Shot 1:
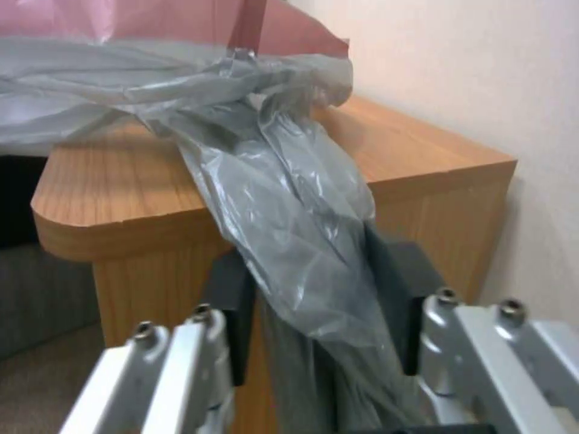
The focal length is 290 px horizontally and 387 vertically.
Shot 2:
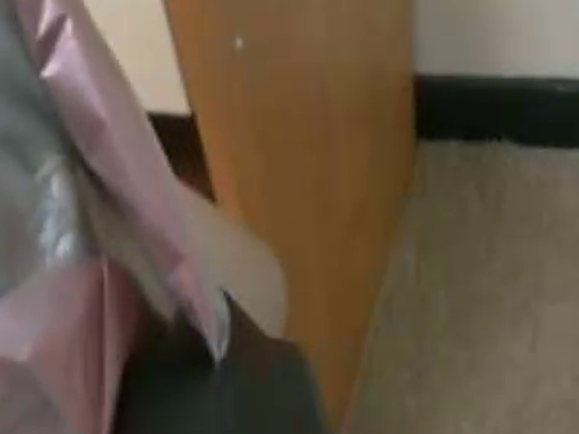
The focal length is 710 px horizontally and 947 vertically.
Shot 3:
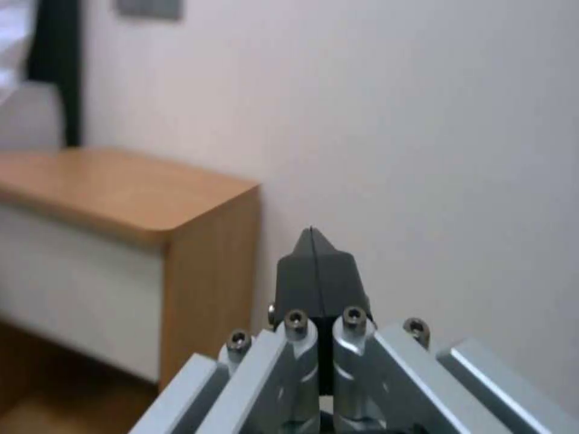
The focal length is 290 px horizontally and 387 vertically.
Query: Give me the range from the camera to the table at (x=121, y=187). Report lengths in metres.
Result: 0.457 meters.
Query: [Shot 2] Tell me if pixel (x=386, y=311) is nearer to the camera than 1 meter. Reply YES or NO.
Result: YES.
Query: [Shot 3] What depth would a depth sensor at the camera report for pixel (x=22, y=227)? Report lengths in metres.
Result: 0.393 meters.
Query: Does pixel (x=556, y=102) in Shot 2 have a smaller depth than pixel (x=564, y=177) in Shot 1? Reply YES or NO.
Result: NO.
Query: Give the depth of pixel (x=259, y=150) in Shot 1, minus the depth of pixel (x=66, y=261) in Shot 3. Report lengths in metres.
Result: -0.264 meters.
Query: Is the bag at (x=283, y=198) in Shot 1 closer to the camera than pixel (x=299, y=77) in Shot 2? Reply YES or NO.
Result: YES.
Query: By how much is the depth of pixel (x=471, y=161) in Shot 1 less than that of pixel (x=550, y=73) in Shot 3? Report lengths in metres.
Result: 0.270 meters.
